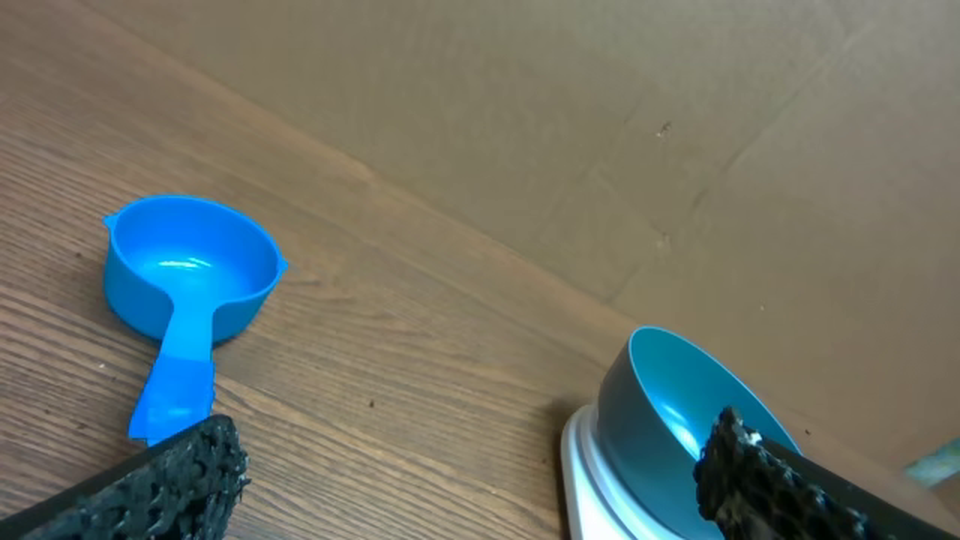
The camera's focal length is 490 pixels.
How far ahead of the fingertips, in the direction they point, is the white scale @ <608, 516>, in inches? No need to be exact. The white scale @ <608, 516> is 6 inches ahead.
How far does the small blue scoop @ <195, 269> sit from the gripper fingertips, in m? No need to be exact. It's 0.28 meters.
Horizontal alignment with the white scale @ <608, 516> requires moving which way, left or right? Pretty sure it's right.
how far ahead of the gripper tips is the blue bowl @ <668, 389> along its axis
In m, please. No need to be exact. 0.26 meters in the pointing direction.
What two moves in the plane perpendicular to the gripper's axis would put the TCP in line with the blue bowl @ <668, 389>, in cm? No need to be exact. Move the gripper 16 centimeters right and 21 centimeters down.
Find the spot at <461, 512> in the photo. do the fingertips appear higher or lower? The fingertips are higher in the photo.
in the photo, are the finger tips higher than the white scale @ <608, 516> Yes.
